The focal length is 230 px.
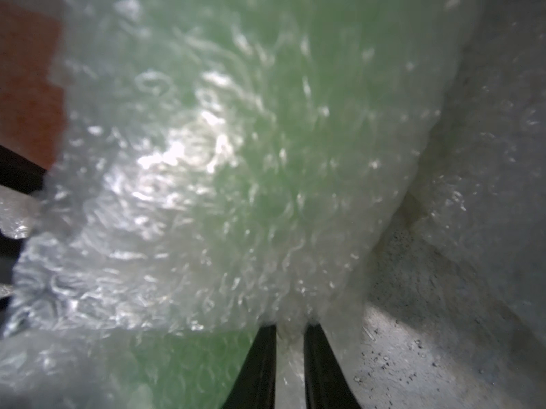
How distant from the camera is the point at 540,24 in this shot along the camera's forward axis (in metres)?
0.072

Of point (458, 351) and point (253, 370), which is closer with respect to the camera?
point (253, 370)

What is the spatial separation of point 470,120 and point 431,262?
2.17 inches

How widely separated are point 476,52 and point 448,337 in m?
0.108

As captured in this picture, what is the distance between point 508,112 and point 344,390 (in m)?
0.103

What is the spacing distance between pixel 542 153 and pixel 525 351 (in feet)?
0.230

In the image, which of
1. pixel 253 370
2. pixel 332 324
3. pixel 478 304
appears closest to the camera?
pixel 253 370

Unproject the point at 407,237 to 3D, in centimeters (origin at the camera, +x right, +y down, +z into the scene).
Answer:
(6.0, 1.3, 10.0)

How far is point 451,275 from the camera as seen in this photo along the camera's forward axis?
0.305ft

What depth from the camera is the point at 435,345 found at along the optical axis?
0.326 ft

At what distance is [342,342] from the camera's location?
0.120 m

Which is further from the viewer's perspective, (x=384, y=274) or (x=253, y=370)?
(x=384, y=274)

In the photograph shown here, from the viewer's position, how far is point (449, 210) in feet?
0.297

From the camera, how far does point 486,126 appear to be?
0.081m

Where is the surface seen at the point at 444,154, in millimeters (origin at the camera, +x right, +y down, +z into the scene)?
(69, -19, 89)

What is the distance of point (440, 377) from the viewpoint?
3.93 inches

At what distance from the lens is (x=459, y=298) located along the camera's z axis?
9.3 cm
